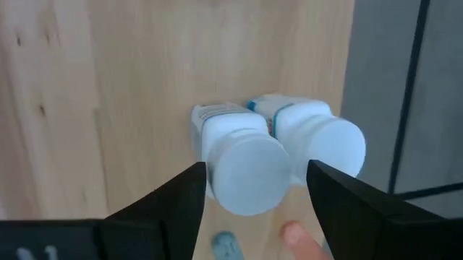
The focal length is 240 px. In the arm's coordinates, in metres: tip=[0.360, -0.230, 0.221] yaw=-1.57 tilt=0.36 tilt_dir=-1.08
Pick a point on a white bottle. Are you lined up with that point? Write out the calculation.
White bottle: pixel (244, 155)
Spot straight below the gripper: (257, 172)
Error right in the image ≈ -0.006 m
Error up in the image ≈ 0.009 m
Image right, in the arm's axes = (cos(yaw), sin(yaw)) = (cos(-1.57), sin(-1.57)) = (0.001, -1.000)
Image up, in the arm's axes = (-sin(yaw), cos(yaw)) = (1.000, 0.001)
Move = error right × image right + error up × image up = -0.006 × (0.001, -1.000) + 0.009 × (1.000, 0.001) = (0.009, 0.006) m
Target = tip + move = (0.360, -0.230) + (0.009, 0.006) = (0.369, -0.224) m
Distance to move = √(0.009² + 0.006²) = 0.011 m
Lined up (within 0.02 m)? 0.011 < 0.02, so yes
